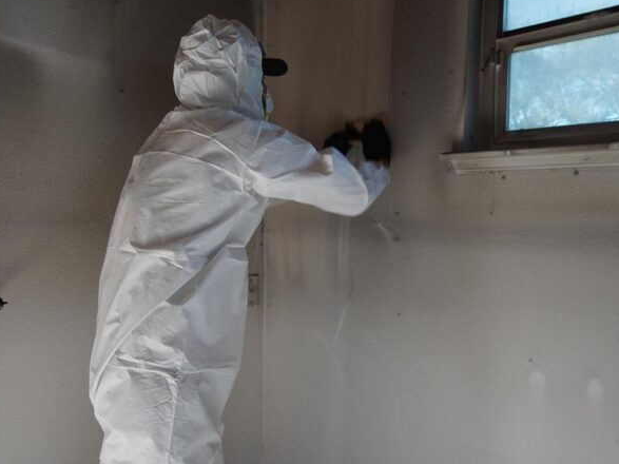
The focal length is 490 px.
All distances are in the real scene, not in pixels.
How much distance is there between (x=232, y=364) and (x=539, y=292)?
2.68 ft

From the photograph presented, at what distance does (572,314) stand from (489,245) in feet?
0.85

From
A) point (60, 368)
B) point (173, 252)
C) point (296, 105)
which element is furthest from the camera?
point (296, 105)

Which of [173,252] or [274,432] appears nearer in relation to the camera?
[173,252]

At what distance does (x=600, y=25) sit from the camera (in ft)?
3.92

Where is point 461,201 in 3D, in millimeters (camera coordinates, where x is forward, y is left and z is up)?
(1372, -422, 82)

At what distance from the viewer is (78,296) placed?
1487mm

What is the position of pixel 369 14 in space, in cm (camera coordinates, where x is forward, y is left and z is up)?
(156, -19, 68)

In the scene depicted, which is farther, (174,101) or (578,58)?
(174,101)

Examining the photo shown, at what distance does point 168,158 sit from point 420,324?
2.82 ft

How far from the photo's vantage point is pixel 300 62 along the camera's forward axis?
1779 millimetres

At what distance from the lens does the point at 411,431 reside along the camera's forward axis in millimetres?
1504

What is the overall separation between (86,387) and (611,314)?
4.81ft

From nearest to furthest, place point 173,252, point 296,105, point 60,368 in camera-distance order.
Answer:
1. point 173,252
2. point 60,368
3. point 296,105

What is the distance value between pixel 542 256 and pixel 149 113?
49.4 inches

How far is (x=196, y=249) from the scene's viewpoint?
47.8 inches

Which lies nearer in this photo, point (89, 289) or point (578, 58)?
point (578, 58)

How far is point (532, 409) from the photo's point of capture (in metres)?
1.26

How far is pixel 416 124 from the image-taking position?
1.46 m

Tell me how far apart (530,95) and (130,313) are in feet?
3.88

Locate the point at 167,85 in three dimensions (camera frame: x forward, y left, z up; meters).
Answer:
(1.65, 0.47, 0.49)

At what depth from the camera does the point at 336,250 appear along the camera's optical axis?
1.68 m

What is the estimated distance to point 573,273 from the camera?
3.90ft
